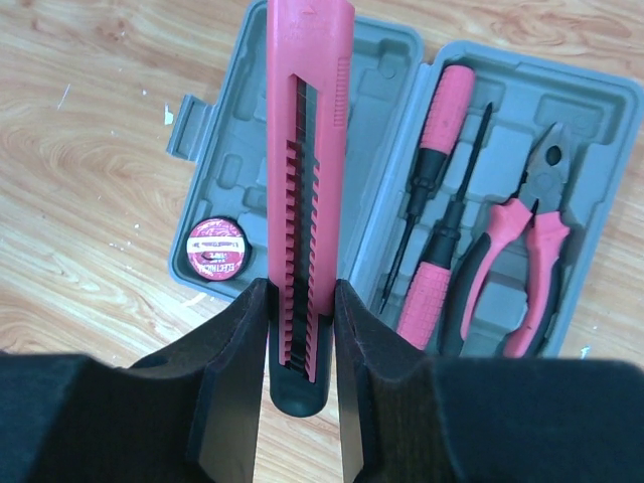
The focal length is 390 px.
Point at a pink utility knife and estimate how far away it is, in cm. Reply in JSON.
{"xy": [309, 37], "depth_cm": 10.0}
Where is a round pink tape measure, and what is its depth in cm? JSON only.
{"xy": [217, 249], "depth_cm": 26.7}
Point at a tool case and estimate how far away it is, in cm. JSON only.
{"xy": [535, 93], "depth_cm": 24.3}
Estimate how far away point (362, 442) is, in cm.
6.1
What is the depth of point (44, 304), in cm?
31.2
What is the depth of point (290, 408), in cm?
15.9
